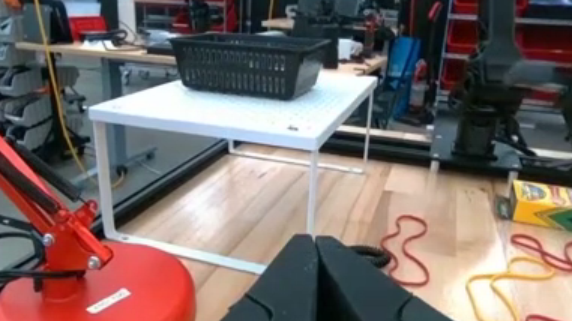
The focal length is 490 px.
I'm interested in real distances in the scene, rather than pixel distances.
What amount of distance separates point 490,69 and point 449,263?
305mm

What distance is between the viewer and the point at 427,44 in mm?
3777

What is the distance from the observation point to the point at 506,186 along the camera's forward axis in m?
0.680

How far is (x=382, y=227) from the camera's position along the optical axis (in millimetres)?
545

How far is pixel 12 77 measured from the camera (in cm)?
256.2

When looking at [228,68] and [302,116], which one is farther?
[228,68]

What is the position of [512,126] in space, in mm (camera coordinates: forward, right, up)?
(727, 334, 49)

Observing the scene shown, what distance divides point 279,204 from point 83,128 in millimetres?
2775

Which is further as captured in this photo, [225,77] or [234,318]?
[225,77]

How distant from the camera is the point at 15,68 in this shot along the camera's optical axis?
2585 mm

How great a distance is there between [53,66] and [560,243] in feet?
8.823

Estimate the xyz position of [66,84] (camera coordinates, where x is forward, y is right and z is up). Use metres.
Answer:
(2.871, -1.311, 0.452)

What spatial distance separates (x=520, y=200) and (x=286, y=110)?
30.7 cm

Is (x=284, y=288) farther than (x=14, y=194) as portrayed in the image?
No

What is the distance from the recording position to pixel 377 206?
0.598 metres

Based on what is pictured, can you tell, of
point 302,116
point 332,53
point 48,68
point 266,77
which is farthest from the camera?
point 48,68

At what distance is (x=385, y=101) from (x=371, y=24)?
2.618 feet

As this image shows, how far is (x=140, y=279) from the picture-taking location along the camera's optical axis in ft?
1.221

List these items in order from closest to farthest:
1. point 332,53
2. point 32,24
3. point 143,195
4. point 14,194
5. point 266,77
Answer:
point 14,194, point 266,77, point 143,195, point 332,53, point 32,24

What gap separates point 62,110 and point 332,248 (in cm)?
287.8

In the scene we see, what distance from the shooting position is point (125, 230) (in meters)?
0.509

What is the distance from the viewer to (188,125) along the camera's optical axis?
41.3 centimetres

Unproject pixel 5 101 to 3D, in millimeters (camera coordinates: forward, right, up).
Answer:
(2634, -1552, 327)
